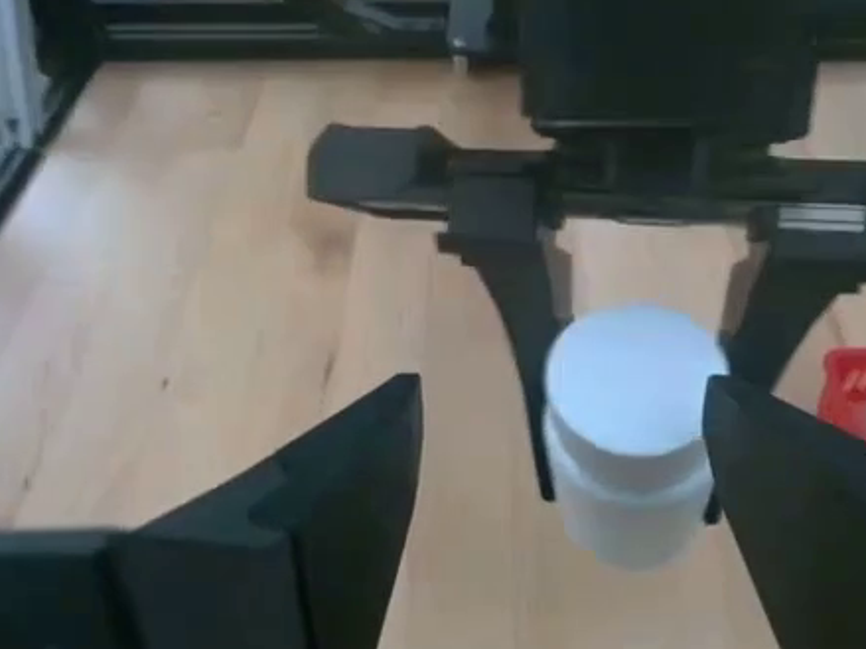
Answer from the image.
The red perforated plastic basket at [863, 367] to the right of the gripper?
Yes
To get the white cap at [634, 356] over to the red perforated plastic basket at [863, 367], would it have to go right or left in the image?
right
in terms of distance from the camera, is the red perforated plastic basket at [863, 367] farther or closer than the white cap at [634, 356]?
farther
